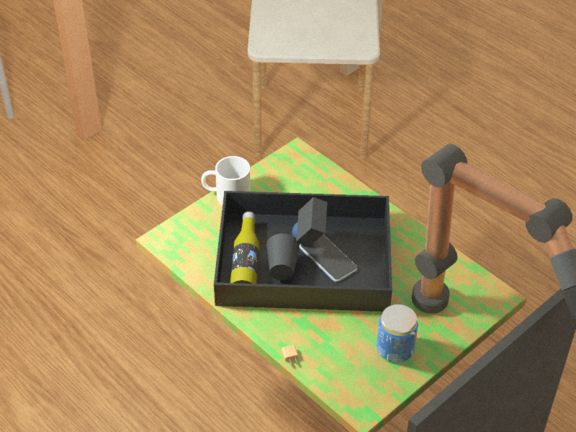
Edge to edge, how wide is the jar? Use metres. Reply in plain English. A grasp on the jar requires a jaw opening of about 0.08 m.
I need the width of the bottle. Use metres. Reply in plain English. A gripper closing on the bottle needs an opening of about 0.06 m.
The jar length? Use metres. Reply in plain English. In the real world, the longest dimension of the jar is about 0.13 m.
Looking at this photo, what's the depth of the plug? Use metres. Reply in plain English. From the viewpoint of this photo, the plug is 2.41 m away.
